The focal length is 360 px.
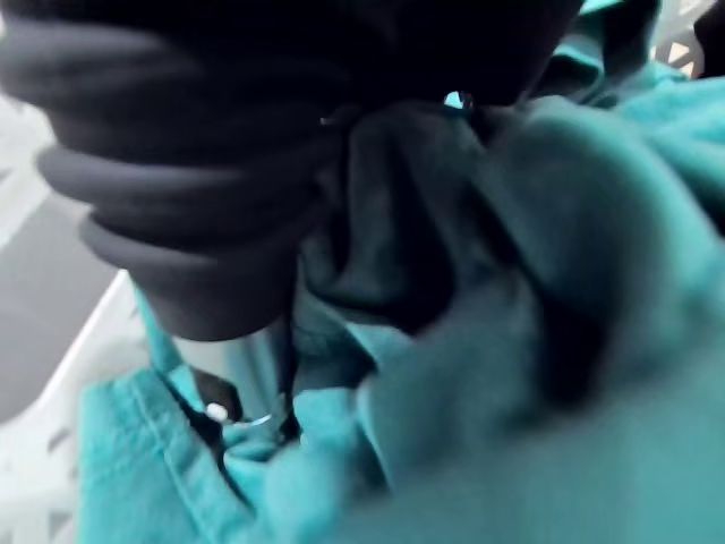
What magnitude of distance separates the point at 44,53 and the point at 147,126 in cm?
2.2

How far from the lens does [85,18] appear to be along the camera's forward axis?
0.233ft

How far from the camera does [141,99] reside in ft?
0.23

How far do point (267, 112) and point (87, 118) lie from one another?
0.04 m

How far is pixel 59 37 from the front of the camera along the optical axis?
7.3 centimetres

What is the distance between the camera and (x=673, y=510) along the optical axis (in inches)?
3.39

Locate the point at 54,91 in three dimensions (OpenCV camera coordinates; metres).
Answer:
(-0.058, -0.040, 0.072)

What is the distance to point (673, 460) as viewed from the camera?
0.297 ft

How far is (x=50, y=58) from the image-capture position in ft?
0.23

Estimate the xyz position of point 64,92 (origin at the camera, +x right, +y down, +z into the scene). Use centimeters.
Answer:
(-5.6, -4.0, 7.2)

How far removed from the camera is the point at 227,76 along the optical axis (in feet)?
0.24

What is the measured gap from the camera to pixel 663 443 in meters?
0.09

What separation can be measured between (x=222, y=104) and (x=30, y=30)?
2.27 inches

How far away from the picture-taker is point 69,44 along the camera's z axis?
6.8 centimetres

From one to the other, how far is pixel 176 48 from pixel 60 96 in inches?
1.11

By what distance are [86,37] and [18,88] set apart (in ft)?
0.07

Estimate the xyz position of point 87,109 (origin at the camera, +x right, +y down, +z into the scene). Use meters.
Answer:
(-0.054, -0.038, 0.076)
